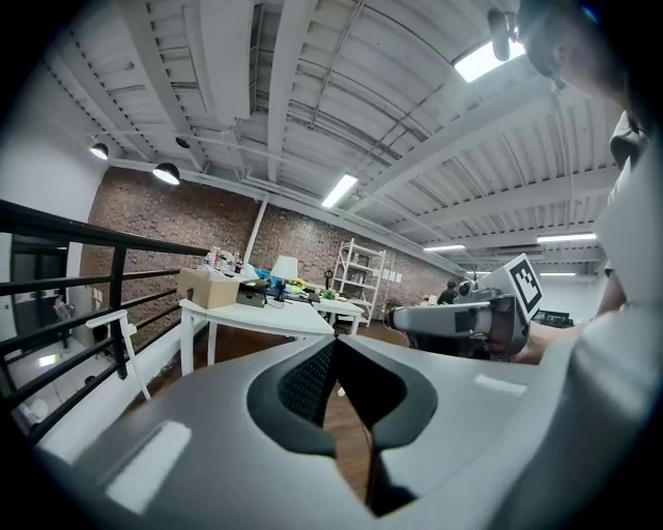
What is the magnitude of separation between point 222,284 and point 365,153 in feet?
8.44

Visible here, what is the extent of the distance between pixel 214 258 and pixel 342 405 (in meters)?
1.89

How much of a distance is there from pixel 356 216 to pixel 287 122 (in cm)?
251.1

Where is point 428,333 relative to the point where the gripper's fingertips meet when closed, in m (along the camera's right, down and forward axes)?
(0.080, 0.015, 0.014)

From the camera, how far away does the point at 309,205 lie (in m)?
3.89

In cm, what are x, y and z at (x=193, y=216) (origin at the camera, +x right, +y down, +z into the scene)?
(-324.6, -101.7, 286.2)

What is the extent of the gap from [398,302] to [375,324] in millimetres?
1255

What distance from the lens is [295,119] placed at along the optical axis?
5.690ft

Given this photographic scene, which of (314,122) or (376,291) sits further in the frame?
(376,291)

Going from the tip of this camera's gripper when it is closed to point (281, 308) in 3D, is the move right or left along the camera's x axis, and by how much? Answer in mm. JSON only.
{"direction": "left", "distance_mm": 359}

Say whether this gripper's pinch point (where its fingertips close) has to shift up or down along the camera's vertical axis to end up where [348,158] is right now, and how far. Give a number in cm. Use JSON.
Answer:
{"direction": "up", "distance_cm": 178.4}

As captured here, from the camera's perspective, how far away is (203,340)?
53.51 inches

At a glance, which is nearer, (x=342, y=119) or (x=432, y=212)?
(x=342, y=119)

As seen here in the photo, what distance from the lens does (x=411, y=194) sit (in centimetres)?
286.5

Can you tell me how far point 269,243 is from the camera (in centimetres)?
353.6

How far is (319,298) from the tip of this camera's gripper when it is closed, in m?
1.70

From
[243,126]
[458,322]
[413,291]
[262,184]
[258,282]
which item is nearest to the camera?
[458,322]

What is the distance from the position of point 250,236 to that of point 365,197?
2713mm

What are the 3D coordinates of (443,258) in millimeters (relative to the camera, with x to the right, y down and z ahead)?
(4098, -81, 5086)

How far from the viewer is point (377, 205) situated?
3.71 m

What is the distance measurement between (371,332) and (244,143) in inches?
187.68

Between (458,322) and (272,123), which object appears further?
(272,123)

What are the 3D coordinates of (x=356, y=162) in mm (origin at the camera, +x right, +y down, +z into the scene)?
(412, -1695, 2417)

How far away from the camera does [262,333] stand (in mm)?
2063

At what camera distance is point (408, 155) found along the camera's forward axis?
185.6 cm

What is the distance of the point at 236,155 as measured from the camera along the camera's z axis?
2310mm

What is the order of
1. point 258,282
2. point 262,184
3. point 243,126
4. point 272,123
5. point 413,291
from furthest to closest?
point 413,291, point 262,184, point 243,126, point 272,123, point 258,282
